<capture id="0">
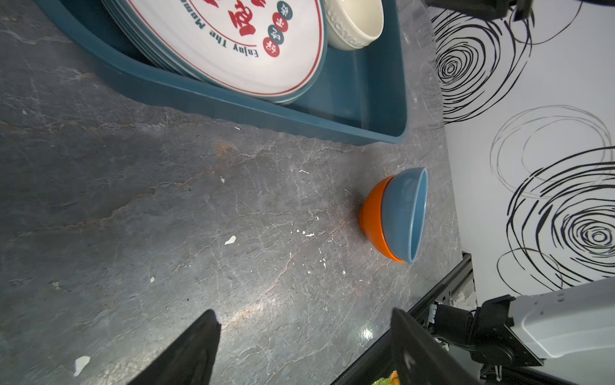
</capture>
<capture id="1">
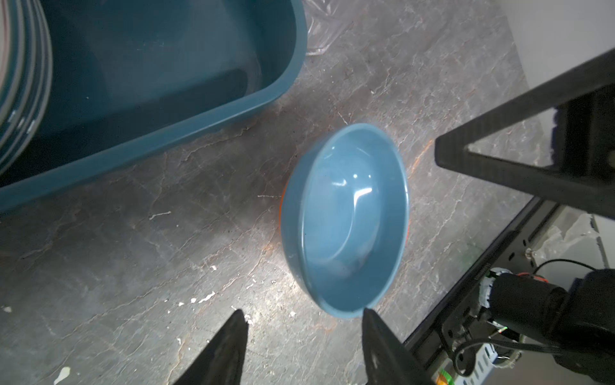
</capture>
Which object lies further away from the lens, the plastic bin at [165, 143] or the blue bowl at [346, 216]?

blue bowl

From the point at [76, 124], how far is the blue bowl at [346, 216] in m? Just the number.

0.211

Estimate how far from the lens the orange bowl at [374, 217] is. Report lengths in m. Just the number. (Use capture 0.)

0.277

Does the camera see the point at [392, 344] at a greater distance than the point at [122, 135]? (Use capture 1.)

no

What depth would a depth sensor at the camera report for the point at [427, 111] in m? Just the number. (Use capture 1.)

0.270

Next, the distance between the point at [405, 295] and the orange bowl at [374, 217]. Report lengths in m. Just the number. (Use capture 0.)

0.205

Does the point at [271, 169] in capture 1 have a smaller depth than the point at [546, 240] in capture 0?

yes

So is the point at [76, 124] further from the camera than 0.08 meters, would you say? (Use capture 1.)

yes

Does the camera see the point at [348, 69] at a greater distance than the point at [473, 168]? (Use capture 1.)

yes

